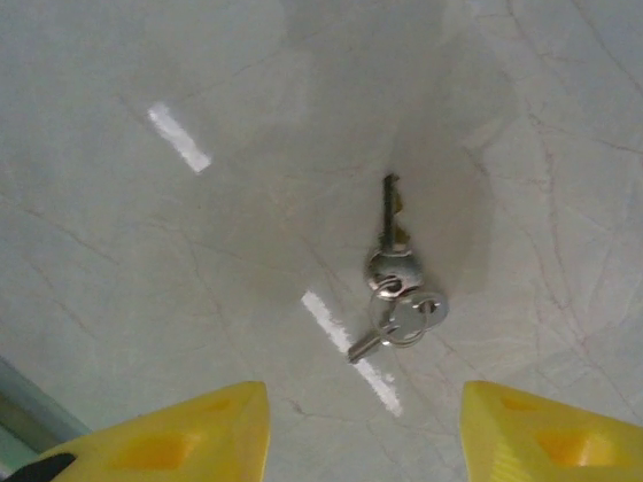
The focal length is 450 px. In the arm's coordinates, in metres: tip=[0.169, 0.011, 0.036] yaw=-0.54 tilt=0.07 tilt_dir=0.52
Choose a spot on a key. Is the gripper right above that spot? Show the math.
Key: pixel (394, 272)
Spot straight below the gripper: (360, 335)
Error right in the picture ≈ 0.008 m
Error up in the picture ≈ 0.019 m
Picture right, in the arm's axes = (cos(yaw), sin(yaw)) = (cos(-0.54), sin(-0.54)) = (0.858, -0.514)
Picture up, in the arm's axes = (-sin(yaw), cos(yaw)) = (0.514, 0.858)
Move = error right × picture right + error up × picture up = 0.008 × (0.858, -0.514) + 0.019 × (0.514, 0.858) = (0.017, 0.012) m
Target = tip + move = (0.169, 0.011) + (0.017, 0.012) = (0.186, 0.023) m
Distance to move = √(0.017² + 0.012²) = 0.021 m
Lined up (within 0.02 m)? 0.021 ≥ 0.02, so no
